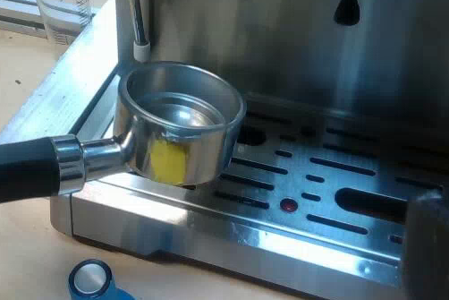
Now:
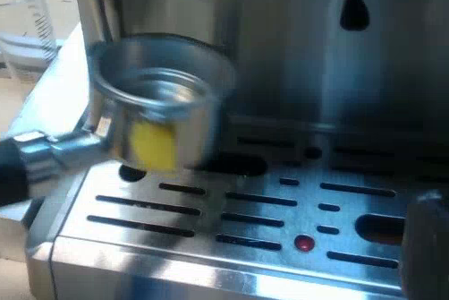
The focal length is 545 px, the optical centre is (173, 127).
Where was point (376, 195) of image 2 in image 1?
[357, 173]
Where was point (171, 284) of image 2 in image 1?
[170, 227]
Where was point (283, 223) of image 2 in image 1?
[273, 187]
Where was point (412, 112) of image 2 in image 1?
[401, 103]
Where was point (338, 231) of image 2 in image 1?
[320, 199]
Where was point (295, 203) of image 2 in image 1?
[286, 172]
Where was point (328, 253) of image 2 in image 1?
[308, 216]
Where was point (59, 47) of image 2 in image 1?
[93, 14]
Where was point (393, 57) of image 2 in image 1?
[388, 53]
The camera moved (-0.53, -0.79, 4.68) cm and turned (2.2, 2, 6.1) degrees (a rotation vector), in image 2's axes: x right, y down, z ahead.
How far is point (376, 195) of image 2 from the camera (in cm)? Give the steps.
Match in image 1: (357, 173)
Lens distortion: small
Corrected for the turn = (357, 173) rotated by (-2.2, -2, -6.1) degrees = (342, 175)
Shift in x = 342 - 376 = -34 px
Pixels from centre = 342 - 173 = 169 px
Depth = (focal length × move right - pixels from centre × move ahead) / shift = (545 × (-0.53) - 169 × 4.68) / (-34) = (-288.85 - 790.92) / (-34) = -1079.77 / (-34) = 31.8 cm
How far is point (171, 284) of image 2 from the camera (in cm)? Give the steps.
Match in image 1: (170, 227)
Lens distortion: small
Corrected for the turn = (170, 227) rotated by (-2.2, -2, -6.1) degrees = (163, 250)
Shift in y = 250 - 284 = -34 px
Pixels from centre = 250 - 127 = 123 px
Depth = (focal length × move down - pixels from centre × move ahead) / shift = (545 × (-0.79) - 123 × 4.68) / (-34) = (-430.55 - 575.64) / (-34) = -1006.19 / (-34) = 29.6 cm
